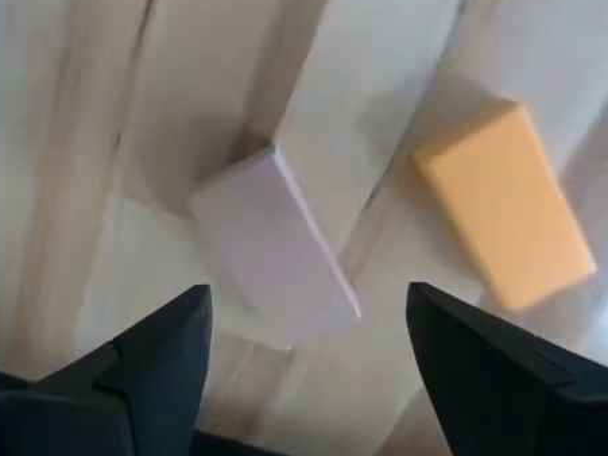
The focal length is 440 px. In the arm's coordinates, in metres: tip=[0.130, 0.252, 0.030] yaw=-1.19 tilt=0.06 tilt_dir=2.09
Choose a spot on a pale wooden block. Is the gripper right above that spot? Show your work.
Pale wooden block: at (275, 247)
Where the gripper would land: (312, 239)
Error right in the image ≈ -0.012 m
Error up in the image ≈ -0.004 m
Image right, in the arm's axes = (cos(yaw), sin(yaw)) = (cos(-1.19), sin(-1.19)) = (0.372, -0.928)
Image up, in the arm's axes = (-sin(yaw), cos(yaw)) = (0.928, 0.372)
Move = error right × image right + error up × image up = -0.012 × (0.372, -0.928) + (-0.004) × (0.928, 0.372) = (-0.008, 0.010) m
New position = tip + move = (0.130, 0.252) + (-0.008, 0.010) = (0.122, 0.262) m
Length of the move = √((-0.008)² + 0.010²) = 0.013 m
Lined up (within 0.02 m)? 0.013 < 0.02, so yes
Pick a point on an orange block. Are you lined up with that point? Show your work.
Orange block: at (504, 204)
Where the gripper would land: (312, 239)
Error right in the image ≈ 0.058 m
Error up in the image ≈ 0.015 m
Image right, in the arm's axes = (cos(yaw), sin(yaw)) = (cos(-1.19), sin(-1.19)) = (0.372, -0.928)
Image up, in the arm's axes = (-sin(yaw), cos(yaw)) = (0.928, 0.372)
Move = error right × image right + error up × image up = 0.058 × (0.372, -0.928) + 0.015 × (0.928, 0.372) = (0.035, -0.048) m
New position = tip + move = (0.130, 0.252) + (0.035, -0.048) = (0.165, 0.204) m
Length of the move = √(0.035² + (-0.048)²) = 0.059 m
Lined up (within 0.02 m)? 0.059 ≥ 0.02, so no
